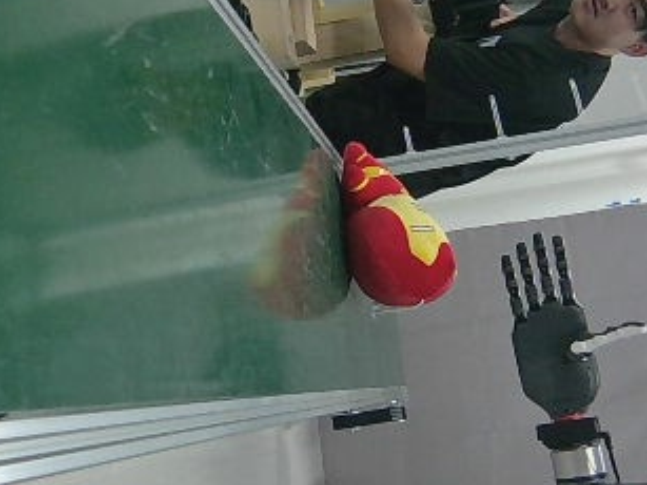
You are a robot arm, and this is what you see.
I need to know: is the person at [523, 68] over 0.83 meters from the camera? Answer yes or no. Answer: yes
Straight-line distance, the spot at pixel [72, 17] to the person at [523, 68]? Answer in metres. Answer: 1.622 meters
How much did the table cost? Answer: Can't tell from the photo.
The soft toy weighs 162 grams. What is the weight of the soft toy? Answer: The soft toy weighs 162 grams.
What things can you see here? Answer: A red and yellow plush toy, a shiny green table with a metal frame, a black robotic hand, and a person in dark clothes.
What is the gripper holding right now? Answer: Nothing, it's open and empty.
